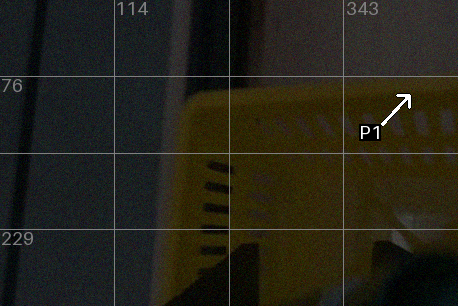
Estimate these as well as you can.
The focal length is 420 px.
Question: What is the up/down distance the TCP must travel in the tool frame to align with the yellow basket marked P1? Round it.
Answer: Target offset 4 cm up.

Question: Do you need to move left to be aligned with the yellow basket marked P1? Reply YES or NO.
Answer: NO

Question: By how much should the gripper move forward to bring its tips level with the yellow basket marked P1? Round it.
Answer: Approximately 1 cm.

